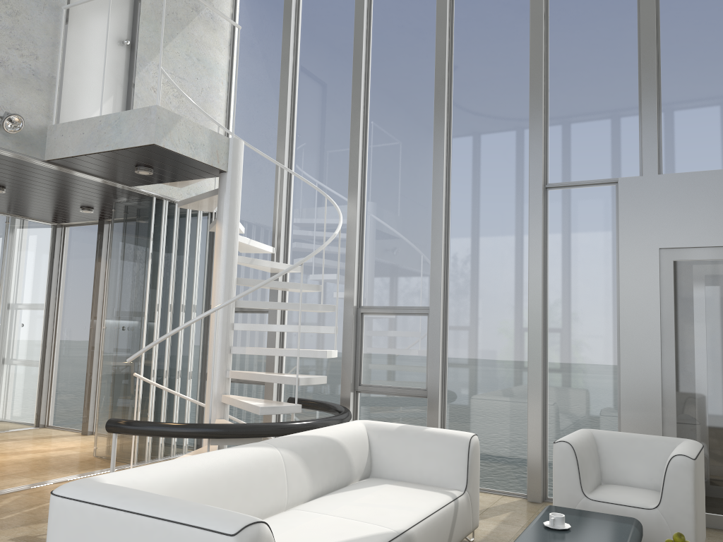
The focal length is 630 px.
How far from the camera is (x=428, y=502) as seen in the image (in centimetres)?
362

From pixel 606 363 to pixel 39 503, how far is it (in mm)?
4556

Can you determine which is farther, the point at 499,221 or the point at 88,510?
the point at 499,221

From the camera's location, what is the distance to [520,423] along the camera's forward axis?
5.44m

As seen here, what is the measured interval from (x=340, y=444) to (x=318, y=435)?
19 centimetres

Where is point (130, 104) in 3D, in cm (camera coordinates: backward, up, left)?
(-608, 162, 225)

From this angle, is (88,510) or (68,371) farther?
(68,371)

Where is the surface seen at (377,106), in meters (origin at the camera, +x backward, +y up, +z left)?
(-6.45, 1.70, -0.16)

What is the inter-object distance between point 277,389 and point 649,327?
365cm

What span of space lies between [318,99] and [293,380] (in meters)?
3.41

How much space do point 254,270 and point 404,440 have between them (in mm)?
3282

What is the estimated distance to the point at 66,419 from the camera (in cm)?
808

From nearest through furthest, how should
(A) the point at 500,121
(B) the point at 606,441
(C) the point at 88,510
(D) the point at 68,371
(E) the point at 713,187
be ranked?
(C) the point at 88,510 < (B) the point at 606,441 < (E) the point at 713,187 < (A) the point at 500,121 < (D) the point at 68,371

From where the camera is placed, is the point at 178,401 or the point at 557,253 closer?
the point at 557,253

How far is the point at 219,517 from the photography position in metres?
2.07

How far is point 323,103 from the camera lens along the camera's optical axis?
6.77 meters

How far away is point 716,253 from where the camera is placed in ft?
15.8

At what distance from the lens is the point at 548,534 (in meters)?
3.05

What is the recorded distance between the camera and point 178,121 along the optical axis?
4.91 metres

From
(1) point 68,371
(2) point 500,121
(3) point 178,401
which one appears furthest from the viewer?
(1) point 68,371

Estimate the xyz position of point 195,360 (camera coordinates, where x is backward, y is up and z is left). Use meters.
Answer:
(-6.96, -0.99, 1.84)

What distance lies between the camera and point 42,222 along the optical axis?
8.27 m

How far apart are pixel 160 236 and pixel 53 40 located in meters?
2.04
